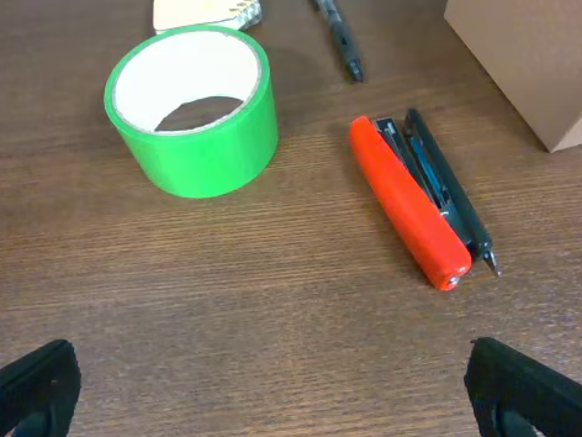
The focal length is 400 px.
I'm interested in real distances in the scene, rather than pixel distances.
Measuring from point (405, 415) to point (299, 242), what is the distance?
94 millimetres

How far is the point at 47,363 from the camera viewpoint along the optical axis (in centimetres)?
8.1

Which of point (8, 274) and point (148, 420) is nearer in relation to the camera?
point (148, 420)

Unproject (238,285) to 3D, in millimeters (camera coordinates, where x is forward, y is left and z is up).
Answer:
(203, 27, -34)

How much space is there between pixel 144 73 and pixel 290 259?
13.6cm

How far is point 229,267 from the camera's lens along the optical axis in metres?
0.208

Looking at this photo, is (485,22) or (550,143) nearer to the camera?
(550,143)

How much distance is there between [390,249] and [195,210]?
4.30 inches

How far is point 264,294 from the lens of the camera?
20.0 cm

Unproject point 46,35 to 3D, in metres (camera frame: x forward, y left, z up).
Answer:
(0.320, 0.201, 0.151)

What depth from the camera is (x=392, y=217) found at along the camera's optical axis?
0.203m

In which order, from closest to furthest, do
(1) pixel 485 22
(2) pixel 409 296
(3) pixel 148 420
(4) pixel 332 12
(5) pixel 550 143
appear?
(3) pixel 148 420 → (2) pixel 409 296 → (5) pixel 550 143 → (1) pixel 485 22 → (4) pixel 332 12

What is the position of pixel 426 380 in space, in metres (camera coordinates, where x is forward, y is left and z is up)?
(0.176, -0.059, -0.071)

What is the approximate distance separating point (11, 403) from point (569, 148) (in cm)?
27.4

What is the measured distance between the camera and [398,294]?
196 millimetres

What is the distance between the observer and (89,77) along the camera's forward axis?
0.953 feet

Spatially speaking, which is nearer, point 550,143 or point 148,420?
point 148,420

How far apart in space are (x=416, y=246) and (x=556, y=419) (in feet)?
0.415

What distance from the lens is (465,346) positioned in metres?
0.182

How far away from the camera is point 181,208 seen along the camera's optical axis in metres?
0.228

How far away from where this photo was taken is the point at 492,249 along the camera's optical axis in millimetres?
189

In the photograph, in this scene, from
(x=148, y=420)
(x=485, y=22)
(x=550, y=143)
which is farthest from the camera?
(x=485, y=22)

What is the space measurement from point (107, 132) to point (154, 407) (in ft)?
0.577
